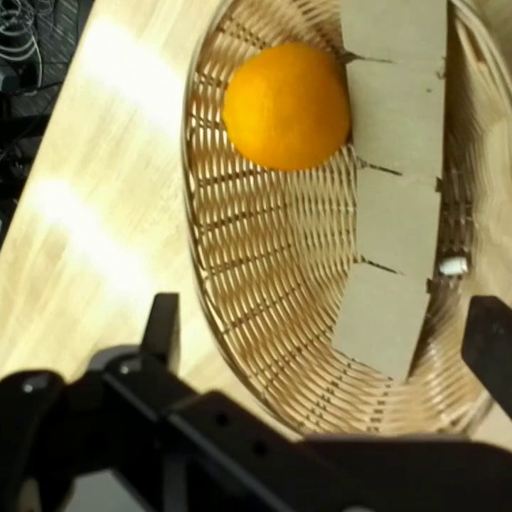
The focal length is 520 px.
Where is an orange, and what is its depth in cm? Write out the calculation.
Position in the image: (286, 112)
Opposite edges: (272, 47), (299, 169)
Size in the image = sqrt((299 - 272)^2 + (169 - 47)^2) = 125 px
Physical size: about 5.6 cm
Distance = focal length * physical size / size in the image = 520 * 5.6 / 125 = 23.3 cm
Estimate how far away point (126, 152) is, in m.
0.373
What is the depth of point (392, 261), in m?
0.259
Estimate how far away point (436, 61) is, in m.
0.226
